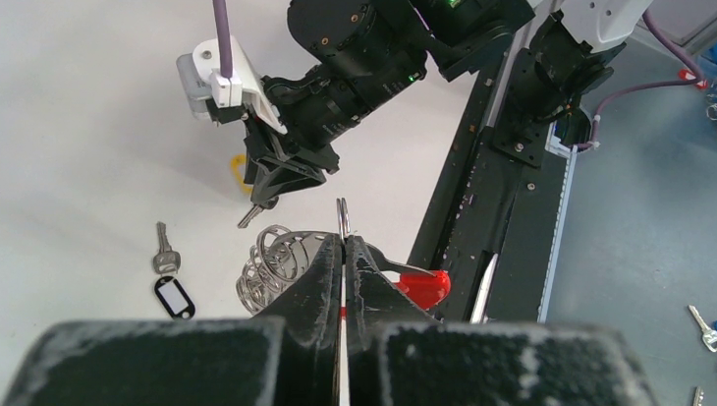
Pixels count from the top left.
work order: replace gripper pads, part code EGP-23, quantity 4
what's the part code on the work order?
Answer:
EGP-23
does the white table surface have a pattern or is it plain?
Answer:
plain, no pattern
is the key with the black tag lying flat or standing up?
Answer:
lying flat
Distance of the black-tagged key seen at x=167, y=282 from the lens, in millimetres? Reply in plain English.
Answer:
The photo places the black-tagged key seen at x=167, y=282 at a depth of 392 mm.
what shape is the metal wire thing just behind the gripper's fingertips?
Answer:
it's coiled into a bunch of round loops.
